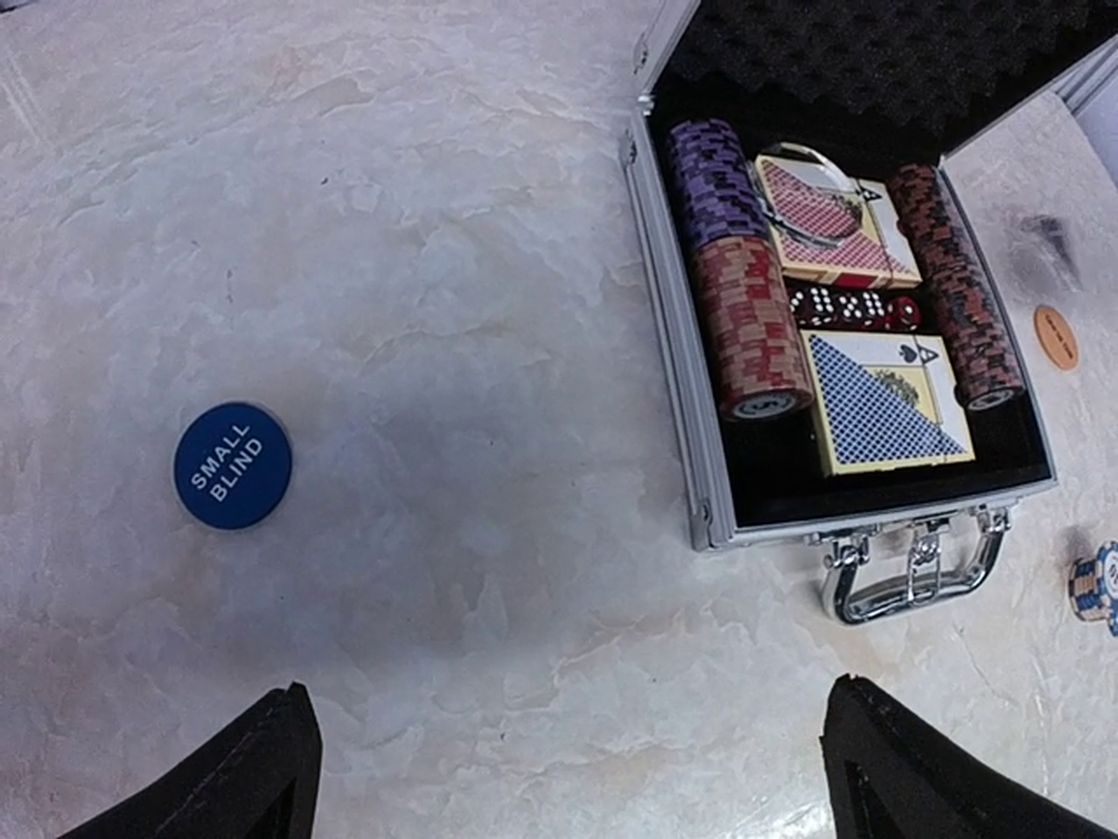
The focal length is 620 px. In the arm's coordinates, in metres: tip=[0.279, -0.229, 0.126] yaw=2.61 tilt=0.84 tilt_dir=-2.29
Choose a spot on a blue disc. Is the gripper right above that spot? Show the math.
Blue disc: at (234, 450)
Spot straight below the gripper: (500, 684)
Offset right in the image ~ -0.102 m
Offset up in the image ~ 0.081 m
Image right, in the arm's axes = (cos(yaw), sin(yaw)) = (cos(2.61), sin(2.61)) = (-0.862, 0.507)
Image up, in the arm's axes = (-sin(yaw), cos(yaw)) = (-0.507, -0.862)
Move = offset right * image right + offset up * image up = -0.102 * (-0.862, 0.507) + 0.081 * (-0.507, -0.862) = (0.047, -0.122) m
New position = tip + move = (0.279, -0.229) + (0.047, -0.122) = (0.326, -0.351) m
Length of the move = sqrt(0.047**2 + (-0.122)**2) = 0.131 m
Lined up (within 0.02 m)? 0.131 >= 0.02, so no
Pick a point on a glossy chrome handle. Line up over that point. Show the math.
Glossy chrome handle: at (926, 586)
Spot straight below the gripper: (500, 684)
Offset right in the image ~ 0.183 m
Offset up in the image ~ 0.025 m
Image right, in the arm's axes = (cos(yaw), sin(yaw)) = (cos(2.61), sin(2.61)) = (-0.862, 0.507)
Image up, in the arm's axes = (-sin(yaw), cos(yaw)) = (-0.507, -0.862)
Move = offset right * image right + offset up * image up = 0.183 * (-0.862, 0.507) + 0.025 * (-0.507, -0.862) = (-0.170, 0.071) m
New position = tip + move = (0.279, -0.229) + (-0.170, 0.071) = (0.109, -0.158) m
Length of the move = sqrt((-0.170)**2 + 0.071**2) = 0.184 m
Lined up before moving (within 0.02 m)? 0.184 >= 0.02, so no
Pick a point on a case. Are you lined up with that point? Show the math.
Case: at (883, 86)
Spot straight below the gripper: (500, 684)
Offset right in the image ~ 0.187 m
Offset up in the image ~ 0.269 m
Image right, in the arm's axes = (cos(yaw), sin(yaw)) = (cos(2.61), sin(2.61)) = (-0.862, 0.507)
Image up, in the arm's axes = (-sin(yaw), cos(yaw)) = (-0.507, -0.862)
Move = offset right * image right + offset up * image up = 0.187 * (-0.862, 0.507) + 0.269 * (-0.507, -0.862) = (-0.298, -0.137) m
New position = tip + move = (0.279, -0.229) + (-0.298, -0.137) = (-0.019, -0.366) m
Length of the move = sqrt((-0.298)**2 + (-0.137)**2) = 0.328 m
Lined up (within 0.02 m)? 0.328 >= 0.02, so no
